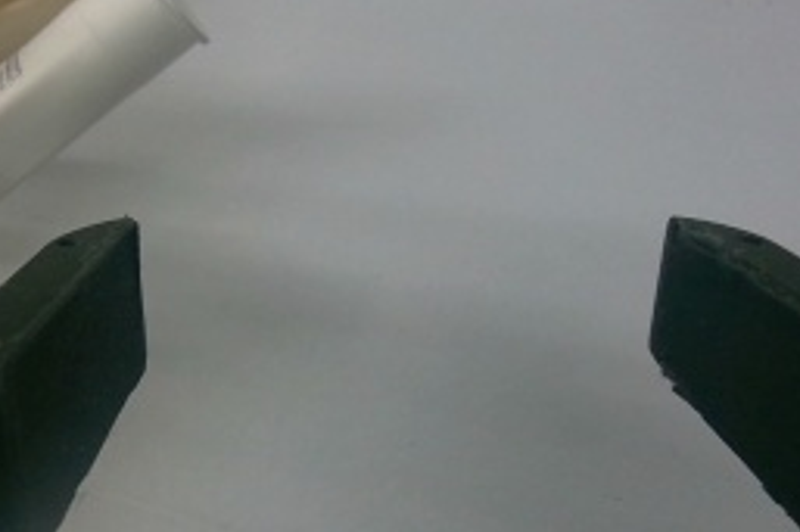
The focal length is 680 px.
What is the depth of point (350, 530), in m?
0.165
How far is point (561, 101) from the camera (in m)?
0.215
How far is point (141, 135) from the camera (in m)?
0.243
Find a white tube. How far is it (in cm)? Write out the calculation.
Pixel: (122, 32)
Opposite edges: (20, 53), (85, 128)
Size in pixels = √((85 - 20)² + (128 - 53)²) = 99 px
Physical size ≈ 2.1 cm
Depth = focal length × physical size / size in pixels = 680 × 2.1 / 99 = 14.4 cm
